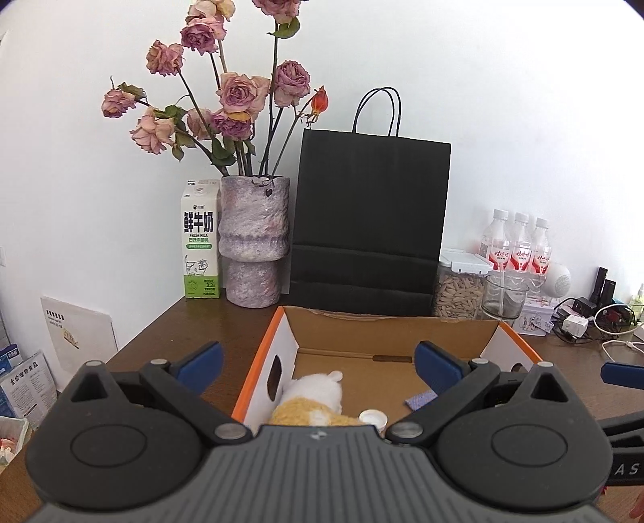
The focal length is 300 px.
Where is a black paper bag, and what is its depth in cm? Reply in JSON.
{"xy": [372, 196], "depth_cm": 48.5}
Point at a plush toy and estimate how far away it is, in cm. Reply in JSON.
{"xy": [309, 402], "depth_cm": 24.6}
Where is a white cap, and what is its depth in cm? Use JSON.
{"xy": [370, 414], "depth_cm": 28.9}
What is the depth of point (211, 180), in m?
0.55
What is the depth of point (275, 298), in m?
0.58
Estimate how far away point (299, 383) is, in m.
0.29
